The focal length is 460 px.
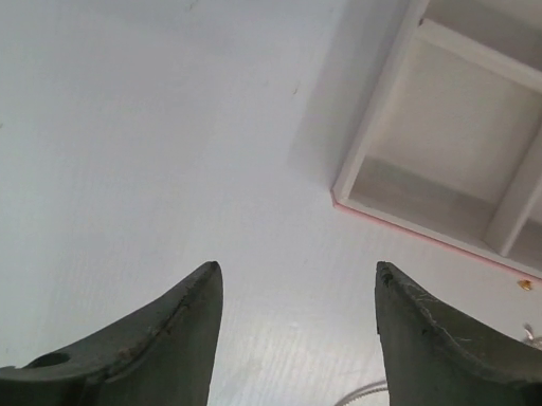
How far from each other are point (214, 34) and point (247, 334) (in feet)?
0.524

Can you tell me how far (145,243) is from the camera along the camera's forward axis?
248 mm

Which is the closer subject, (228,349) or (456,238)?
(456,238)

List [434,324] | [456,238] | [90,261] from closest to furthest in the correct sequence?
[434,324], [456,238], [90,261]

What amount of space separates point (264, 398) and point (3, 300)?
158 millimetres

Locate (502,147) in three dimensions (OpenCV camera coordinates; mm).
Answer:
(116, -28, 221)

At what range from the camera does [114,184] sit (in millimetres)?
241

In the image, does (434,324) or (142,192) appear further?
(142,192)

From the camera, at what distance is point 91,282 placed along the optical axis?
0.256 meters

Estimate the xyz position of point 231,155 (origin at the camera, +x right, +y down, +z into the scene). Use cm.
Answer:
(-2.0, -2.4, 23.3)

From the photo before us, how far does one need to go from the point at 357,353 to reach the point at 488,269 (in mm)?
87

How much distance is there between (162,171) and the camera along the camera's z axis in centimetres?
23.7

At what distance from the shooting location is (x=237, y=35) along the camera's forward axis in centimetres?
21.8

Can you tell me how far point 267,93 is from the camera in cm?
22.4

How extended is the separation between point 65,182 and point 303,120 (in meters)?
0.127

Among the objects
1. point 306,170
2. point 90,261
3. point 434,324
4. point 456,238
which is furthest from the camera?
point 90,261

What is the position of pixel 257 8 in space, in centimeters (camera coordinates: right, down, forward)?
(-0.6, -9.0, 21.5)

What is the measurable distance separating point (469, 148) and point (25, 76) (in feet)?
0.726

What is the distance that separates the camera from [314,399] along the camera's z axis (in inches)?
10.45

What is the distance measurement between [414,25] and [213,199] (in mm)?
126

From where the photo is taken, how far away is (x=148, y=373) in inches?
3.09

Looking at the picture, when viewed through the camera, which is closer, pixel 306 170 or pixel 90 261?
pixel 306 170

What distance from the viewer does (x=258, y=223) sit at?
0.241 m
